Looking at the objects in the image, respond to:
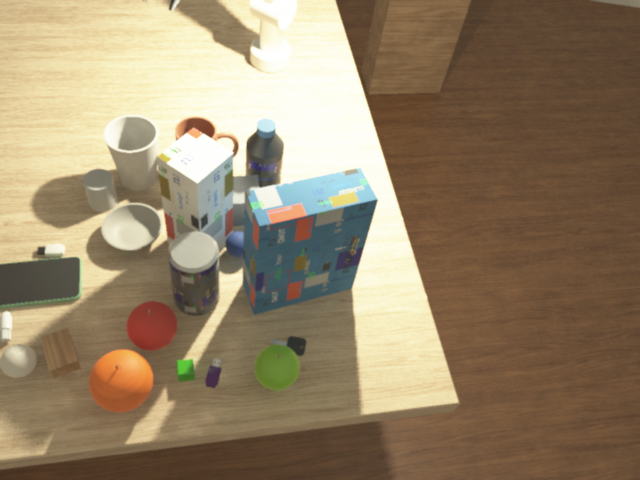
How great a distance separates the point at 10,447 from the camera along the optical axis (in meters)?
0.77

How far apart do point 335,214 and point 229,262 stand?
9.83 inches

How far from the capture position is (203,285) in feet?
2.75

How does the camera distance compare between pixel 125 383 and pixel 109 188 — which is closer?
pixel 125 383

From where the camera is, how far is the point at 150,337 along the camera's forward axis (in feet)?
2.70

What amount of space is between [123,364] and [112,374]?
1.7 centimetres

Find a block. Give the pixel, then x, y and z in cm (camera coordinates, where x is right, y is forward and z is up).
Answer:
(60, 353), at (-33.9, 82.2, -14.8)

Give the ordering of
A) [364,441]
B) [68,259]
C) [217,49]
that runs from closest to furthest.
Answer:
[68,259] < [217,49] < [364,441]

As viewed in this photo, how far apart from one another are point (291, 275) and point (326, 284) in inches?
3.04

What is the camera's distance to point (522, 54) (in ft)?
9.34

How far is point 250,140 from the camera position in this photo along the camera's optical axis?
97.4 centimetres

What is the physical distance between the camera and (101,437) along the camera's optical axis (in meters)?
0.79

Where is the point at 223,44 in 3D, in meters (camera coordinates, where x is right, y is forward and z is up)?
(-0.196, 1.274, 0.396)

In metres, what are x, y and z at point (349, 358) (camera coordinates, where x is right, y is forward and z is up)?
(0.042, 0.892, -0.168)

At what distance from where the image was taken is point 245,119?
45.41 inches

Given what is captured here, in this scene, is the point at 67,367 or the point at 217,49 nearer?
the point at 67,367

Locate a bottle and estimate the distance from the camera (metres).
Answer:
[265, 153], 0.967 metres

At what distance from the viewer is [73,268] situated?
91.8cm

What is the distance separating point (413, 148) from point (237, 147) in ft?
4.82
